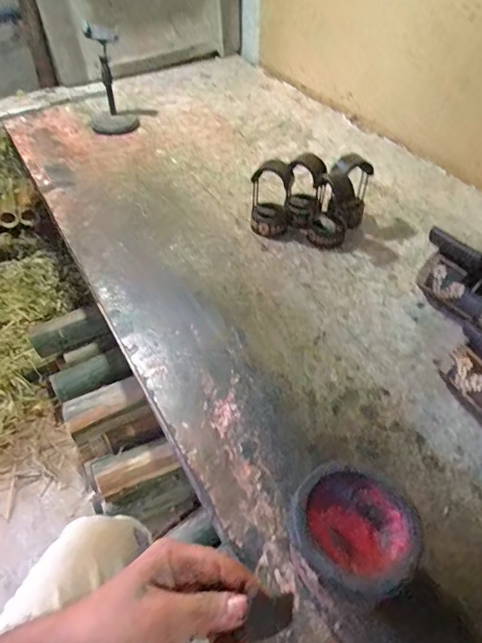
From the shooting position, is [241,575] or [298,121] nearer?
[241,575]

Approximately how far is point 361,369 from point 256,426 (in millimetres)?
165

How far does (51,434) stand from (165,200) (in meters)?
0.66

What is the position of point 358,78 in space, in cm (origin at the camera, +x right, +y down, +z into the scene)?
(28.1, -57.9, 109.1)

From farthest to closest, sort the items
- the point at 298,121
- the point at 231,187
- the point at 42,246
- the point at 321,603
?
the point at 42,246, the point at 298,121, the point at 231,187, the point at 321,603

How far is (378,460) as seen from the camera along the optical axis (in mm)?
531

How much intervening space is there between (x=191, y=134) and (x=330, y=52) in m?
0.41

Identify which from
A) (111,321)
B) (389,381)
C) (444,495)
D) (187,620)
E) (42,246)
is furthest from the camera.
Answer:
(42,246)

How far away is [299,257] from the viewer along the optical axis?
775 millimetres

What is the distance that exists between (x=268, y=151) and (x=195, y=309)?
1.664 feet

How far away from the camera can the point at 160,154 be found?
102.5cm

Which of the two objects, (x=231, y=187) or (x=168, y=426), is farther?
(x=231, y=187)

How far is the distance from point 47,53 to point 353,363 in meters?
1.86

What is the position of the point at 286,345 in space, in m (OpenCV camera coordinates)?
(0.064, 0.034, 0.646)

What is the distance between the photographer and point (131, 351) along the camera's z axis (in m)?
0.64

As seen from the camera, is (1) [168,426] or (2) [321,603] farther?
(1) [168,426]

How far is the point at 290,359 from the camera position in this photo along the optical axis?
62.9 cm

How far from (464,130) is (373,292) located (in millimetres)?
436

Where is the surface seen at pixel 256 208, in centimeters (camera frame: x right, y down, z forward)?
(2.7, -19.9, 80.5)

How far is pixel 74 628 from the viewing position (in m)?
0.30

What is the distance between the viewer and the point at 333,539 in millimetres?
399

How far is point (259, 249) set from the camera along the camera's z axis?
78.9 centimetres

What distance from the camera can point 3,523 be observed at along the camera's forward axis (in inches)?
40.12
